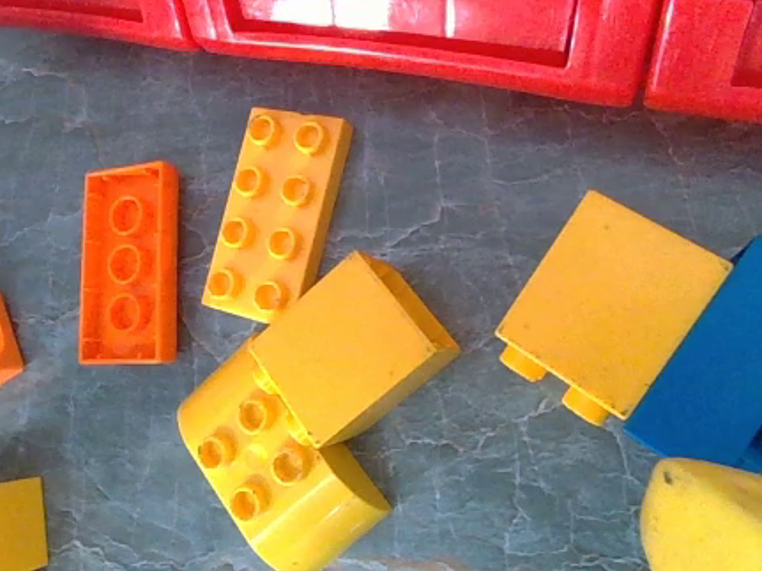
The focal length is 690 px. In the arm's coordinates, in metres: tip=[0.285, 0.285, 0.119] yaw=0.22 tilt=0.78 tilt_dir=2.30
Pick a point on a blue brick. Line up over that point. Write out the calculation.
Blue brick: pixel (731, 393)
Going straight down, the gripper lands at: (465, 436)
Gap right in the picture ≈ 0.059 m
Gap up in the picture ≈ 0.011 m
Picture right, in the arm's axes = (cos(yaw), sin(yaw)) = (cos(0.22), sin(0.22)) = (0.976, 0.218)
Picture up, in the arm's axes = (-sin(yaw), cos(yaw)) = (-0.218, 0.976)
Move = gap right · picture right + gap up · picture up = 0.059 · (0.976, 0.218) + 0.011 · (-0.218, 0.976) = (0.055, 0.024) m
New position = tip + move = (0.285, 0.285) + (0.055, 0.024) = (0.340, 0.309) m
Length of the move = √(0.055² + 0.024²) = 0.060 m
Lined up before moving (within 0.02 m)? 0.060 ≥ 0.02, so no
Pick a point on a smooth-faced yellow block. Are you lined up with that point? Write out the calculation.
Smooth-faced yellow block: pixel (619, 287)
Going straight down, the gripper lands at: (465, 436)
Gap right in the picture ≈ 0.040 m
Gap up in the picture ≈ 0.033 m
Picture right, in the arm's axes = (cos(yaw), sin(yaw)) = (cos(0.22), sin(0.22)) = (0.976, 0.218)
Picture up, in the arm's axes = (-sin(yaw), cos(yaw)) = (-0.218, 0.976)
Move = gap right · picture right + gap up · picture up = 0.040 · (0.976, 0.218) + 0.033 · (-0.218, 0.976) = (0.032, 0.041) m
New position = tip + move = (0.285, 0.285) + (0.032, 0.041) = (0.317, 0.326) m
Length of the move = √(0.032² + 0.041²) = 0.052 m
Lined up (within 0.02 m)? 0.052 ≥ 0.02, so no
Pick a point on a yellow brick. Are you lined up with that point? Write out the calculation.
Yellow brick: pixel (294, 154)
Going straight down, the gripper lands at: (465, 436)
Gap right in the picture ≈ -0.044 m
Gap up in the picture ≈ 0.081 m
Picture right, in the arm's axes = (cos(yaw), sin(yaw)) = (cos(0.22), sin(0.22)) = (0.976, 0.218)
Picture up, in the arm's axes = (-sin(yaw), cos(yaw)) = (-0.218, 0.976)
Move = gap right · picture right + gap up · picture up = -0.044 · (0.976, 0.218) + 0.081 · (-0.218, 0.976) = (-0.061, 0.069) m
New position = tip + move = (0.285, 0.285) + (-0.061, 0.069) = (0.224, 0.354) m
Length of the move = √((-0.061)² + 0.069²) = 0.092 m
Lined up (within 0.02 m)? 0.092 ≥ 0.02, so no
